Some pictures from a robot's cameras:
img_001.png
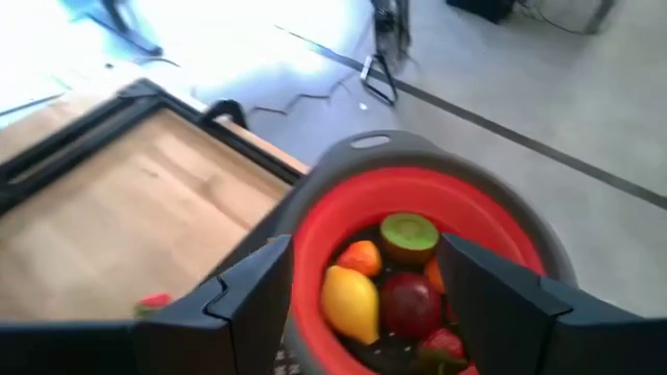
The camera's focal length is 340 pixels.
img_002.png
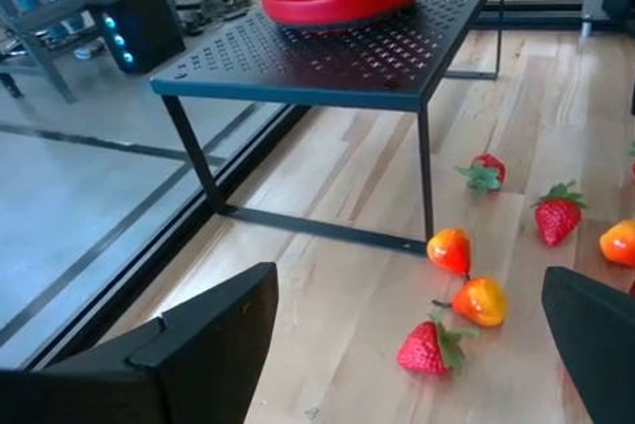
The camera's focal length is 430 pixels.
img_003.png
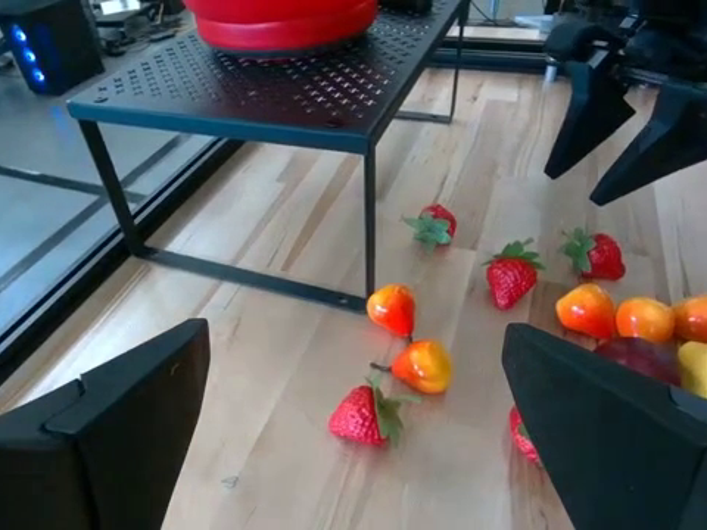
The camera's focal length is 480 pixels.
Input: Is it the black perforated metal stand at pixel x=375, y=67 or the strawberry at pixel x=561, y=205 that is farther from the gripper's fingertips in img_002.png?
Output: the strawberry
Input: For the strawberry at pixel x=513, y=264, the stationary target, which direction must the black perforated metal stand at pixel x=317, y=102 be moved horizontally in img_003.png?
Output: right
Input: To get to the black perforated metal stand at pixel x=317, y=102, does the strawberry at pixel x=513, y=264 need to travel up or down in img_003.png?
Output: up
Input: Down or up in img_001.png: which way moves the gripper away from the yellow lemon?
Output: up
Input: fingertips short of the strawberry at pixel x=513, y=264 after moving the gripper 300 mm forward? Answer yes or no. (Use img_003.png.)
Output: no
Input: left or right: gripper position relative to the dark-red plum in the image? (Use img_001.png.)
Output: left
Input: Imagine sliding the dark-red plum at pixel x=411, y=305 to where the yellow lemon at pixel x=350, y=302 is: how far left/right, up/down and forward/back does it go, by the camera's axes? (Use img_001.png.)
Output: 43 mm to the left, 0 mm up, 6 mm forward
